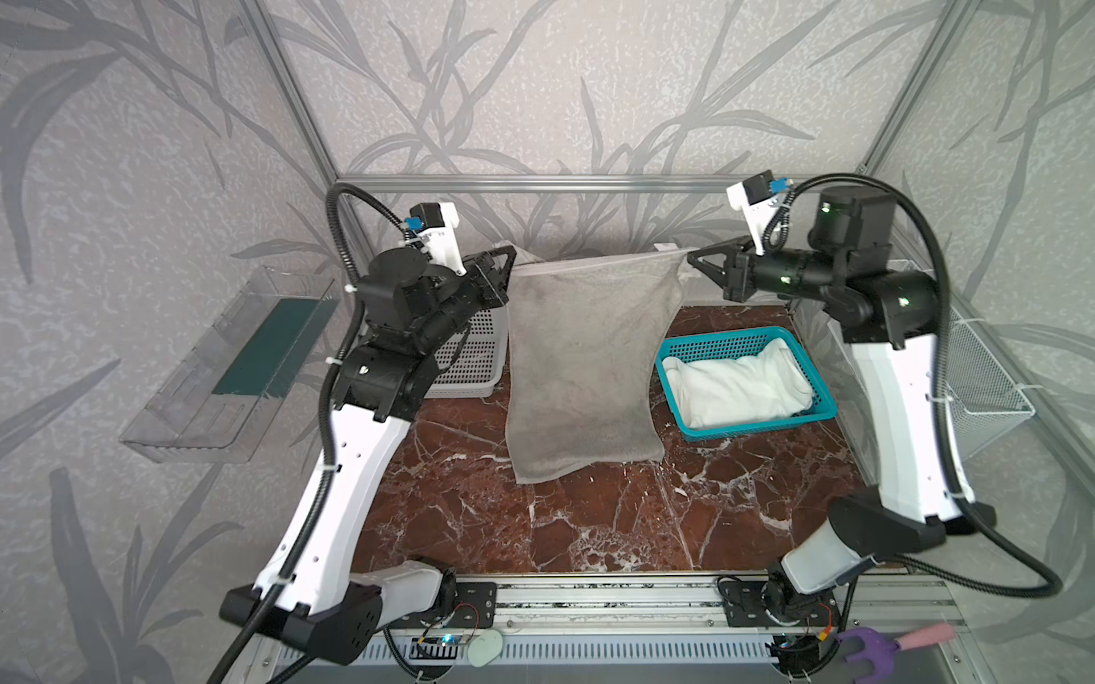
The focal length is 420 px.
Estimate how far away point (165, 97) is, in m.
0.589
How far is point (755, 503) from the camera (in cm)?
88.2
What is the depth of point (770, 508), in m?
0.872
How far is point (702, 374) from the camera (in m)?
1.044
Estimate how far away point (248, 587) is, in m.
0.375
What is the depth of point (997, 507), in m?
0.685
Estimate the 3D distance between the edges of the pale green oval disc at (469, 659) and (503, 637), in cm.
6.3
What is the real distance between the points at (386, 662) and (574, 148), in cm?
104.6
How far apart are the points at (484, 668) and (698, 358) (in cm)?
78.2
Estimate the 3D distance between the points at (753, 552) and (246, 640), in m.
0.796
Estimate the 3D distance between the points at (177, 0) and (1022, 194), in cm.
128.7
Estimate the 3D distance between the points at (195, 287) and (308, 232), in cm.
31.5
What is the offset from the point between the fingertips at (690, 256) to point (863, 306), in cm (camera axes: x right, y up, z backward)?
11.4, -8.8, 19.5
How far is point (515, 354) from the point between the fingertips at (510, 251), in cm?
24.9
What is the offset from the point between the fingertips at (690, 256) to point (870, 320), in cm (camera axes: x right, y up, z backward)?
12.4, -10.2, 19.1
